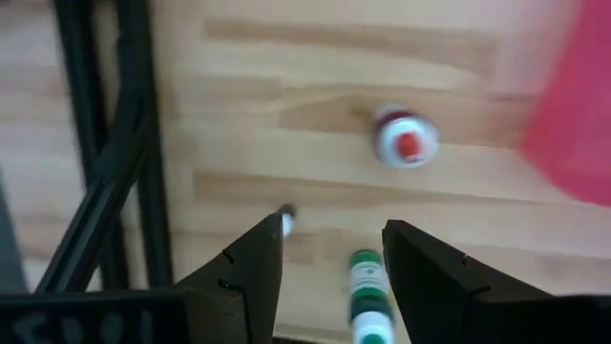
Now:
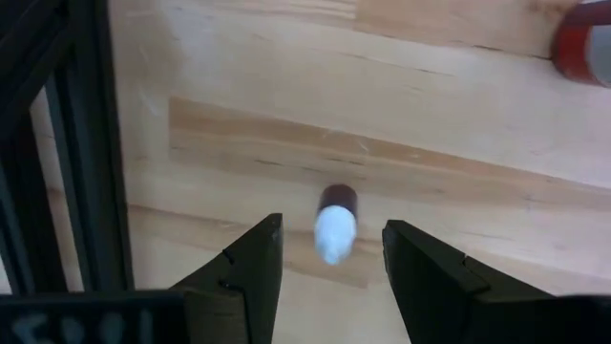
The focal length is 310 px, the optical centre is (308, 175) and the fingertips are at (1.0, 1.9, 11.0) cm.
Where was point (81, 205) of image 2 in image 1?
[148, 240]
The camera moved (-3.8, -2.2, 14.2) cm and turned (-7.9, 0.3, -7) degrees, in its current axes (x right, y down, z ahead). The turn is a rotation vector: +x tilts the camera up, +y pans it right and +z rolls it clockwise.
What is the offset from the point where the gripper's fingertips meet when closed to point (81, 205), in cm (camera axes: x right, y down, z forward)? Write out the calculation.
Same point in image 1: (148, 240)
Lens distortion: small
Corrected for the turn = (148, 240) rotated by (7.9, -0.3, 7) degrees = (144, 177)
Parallax in x = 144 − 81 = 63 px
Pixels from centre = 144 − 308 = -164 px
Depth = (focal length × move right − pixels from centre × move ahead) / parallax = (310 × (-3.8) − (-164) × 14.2) / 63 = (-1178 − (-2328.8)) / 63 = 1150.8 / 63 = 18.3 cm
Right of the camera ≈ -13.6 cm
Down from the camera ≈ 1.8 cm
From the fingertips = (right, down, depth) − fingertips = (-13.6, 1.8, 18.3) − (1.0, 1.9, 11.0) = (-14.6, -0.1, 7.3) cm
If I closed now, would that point be between the fingertips? no
